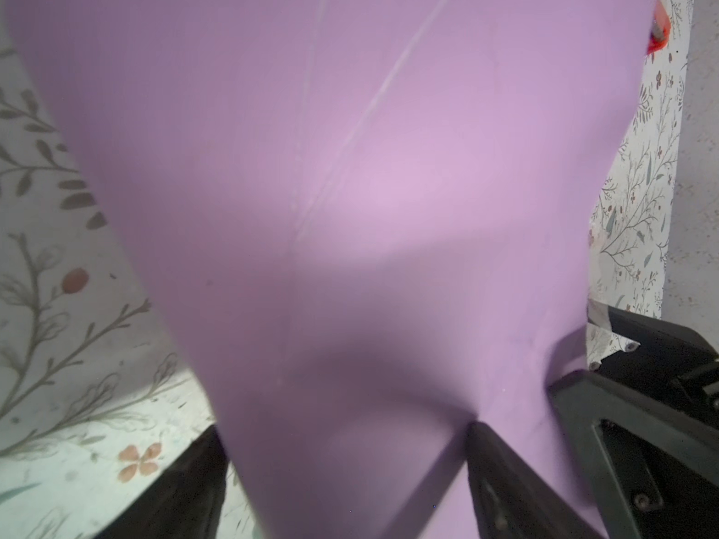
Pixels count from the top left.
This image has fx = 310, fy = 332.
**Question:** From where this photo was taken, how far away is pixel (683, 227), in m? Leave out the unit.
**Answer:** 0.480

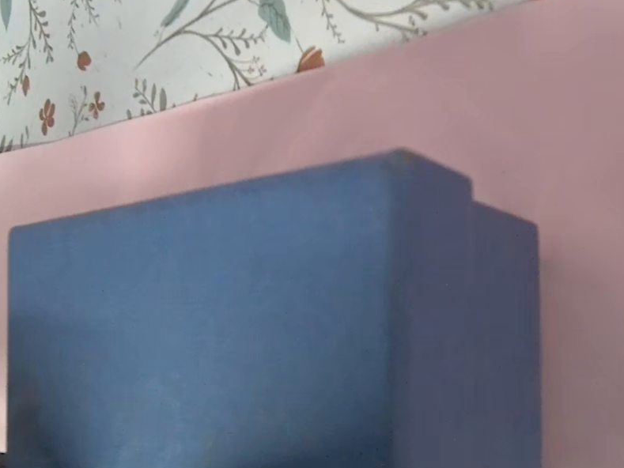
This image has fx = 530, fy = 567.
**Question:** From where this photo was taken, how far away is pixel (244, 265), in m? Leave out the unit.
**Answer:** 0.094

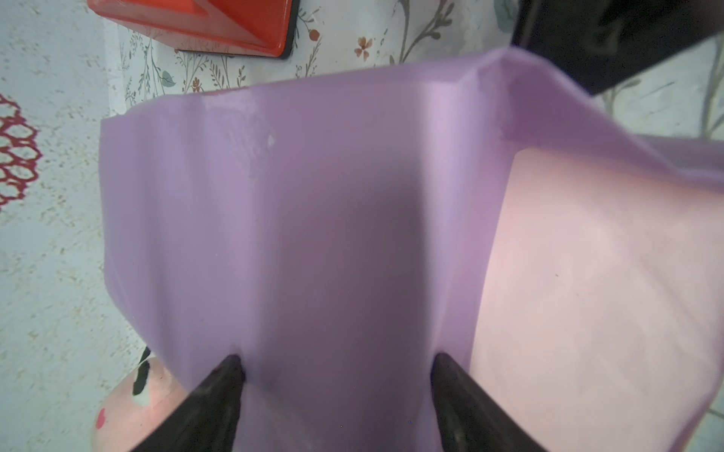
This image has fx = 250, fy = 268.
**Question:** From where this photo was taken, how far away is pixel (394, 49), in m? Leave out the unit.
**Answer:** 0.127

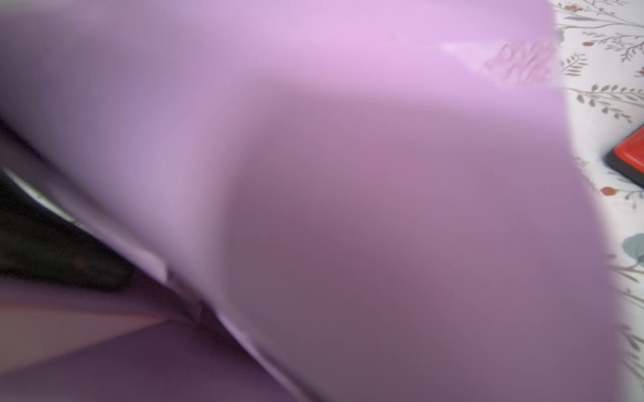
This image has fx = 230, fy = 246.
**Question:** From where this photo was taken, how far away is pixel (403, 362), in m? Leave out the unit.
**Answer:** 0.084

